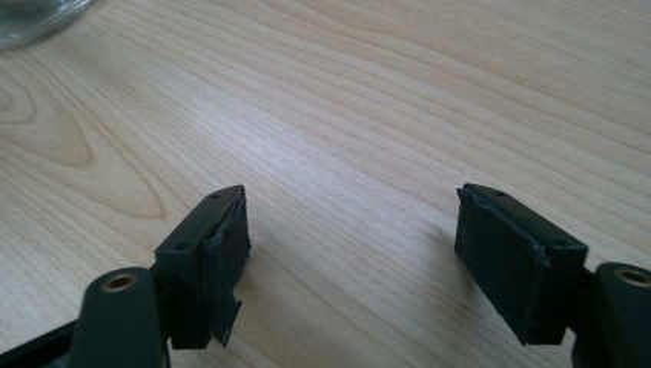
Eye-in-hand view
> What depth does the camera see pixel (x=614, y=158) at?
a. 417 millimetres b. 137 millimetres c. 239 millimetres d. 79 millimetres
b.
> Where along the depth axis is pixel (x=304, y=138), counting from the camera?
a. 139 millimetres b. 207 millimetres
a.
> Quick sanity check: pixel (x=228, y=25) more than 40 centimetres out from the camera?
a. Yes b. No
b.
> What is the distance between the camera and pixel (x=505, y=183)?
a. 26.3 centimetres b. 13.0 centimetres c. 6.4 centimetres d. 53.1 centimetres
b.
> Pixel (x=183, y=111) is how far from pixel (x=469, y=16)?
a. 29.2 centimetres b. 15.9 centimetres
b.
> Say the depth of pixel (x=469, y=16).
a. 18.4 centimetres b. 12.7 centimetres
a.
